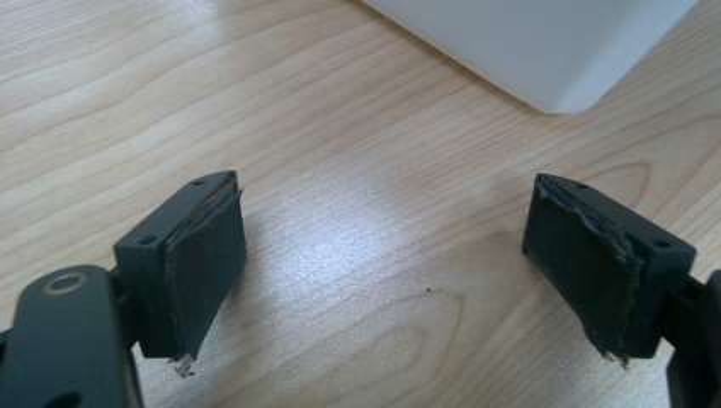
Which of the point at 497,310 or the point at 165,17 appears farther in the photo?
the point at 165,17

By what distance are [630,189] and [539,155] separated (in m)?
0.03

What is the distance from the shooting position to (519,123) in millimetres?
124

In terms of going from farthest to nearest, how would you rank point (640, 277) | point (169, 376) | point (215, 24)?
1. point (215, 24)
2. point (169, 376)
3. point (640, 277)

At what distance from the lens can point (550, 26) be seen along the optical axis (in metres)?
0.10

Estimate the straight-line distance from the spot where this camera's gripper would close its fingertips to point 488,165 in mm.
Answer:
35

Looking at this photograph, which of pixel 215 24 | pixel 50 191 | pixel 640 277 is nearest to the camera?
pixel 640 277

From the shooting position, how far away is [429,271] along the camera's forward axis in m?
0.10

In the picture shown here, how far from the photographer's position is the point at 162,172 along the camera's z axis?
0.380ft

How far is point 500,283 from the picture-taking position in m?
0.10

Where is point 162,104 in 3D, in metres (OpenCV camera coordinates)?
(-0.068, -0.034, 0.126)

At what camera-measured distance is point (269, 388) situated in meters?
0.09

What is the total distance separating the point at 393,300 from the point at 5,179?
12.4 cm

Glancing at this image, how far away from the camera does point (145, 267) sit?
64 mm

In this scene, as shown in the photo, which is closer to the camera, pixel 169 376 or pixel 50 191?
pixel 169 376

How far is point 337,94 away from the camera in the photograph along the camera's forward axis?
12.9cm

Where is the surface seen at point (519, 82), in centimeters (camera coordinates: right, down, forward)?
(5.1, -3.9, 11.8)

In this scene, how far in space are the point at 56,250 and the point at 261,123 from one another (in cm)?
7.0

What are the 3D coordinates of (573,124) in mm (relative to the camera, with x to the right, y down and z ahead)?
(72, -27, 124)

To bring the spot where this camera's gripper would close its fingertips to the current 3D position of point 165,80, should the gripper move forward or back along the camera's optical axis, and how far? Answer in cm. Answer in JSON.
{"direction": "forward", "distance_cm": 1.9}

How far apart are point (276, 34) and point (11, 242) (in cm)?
10.8

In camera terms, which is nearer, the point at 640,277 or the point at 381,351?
the point at 640,277

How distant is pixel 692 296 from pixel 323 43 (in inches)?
5.06

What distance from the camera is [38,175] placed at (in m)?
0.12

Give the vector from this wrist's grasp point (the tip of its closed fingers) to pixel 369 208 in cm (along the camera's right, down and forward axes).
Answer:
(-0.7, -0.1, 0.0)

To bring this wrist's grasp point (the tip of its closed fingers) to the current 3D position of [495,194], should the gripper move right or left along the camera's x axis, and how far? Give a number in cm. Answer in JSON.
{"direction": "right", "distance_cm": 3.2}
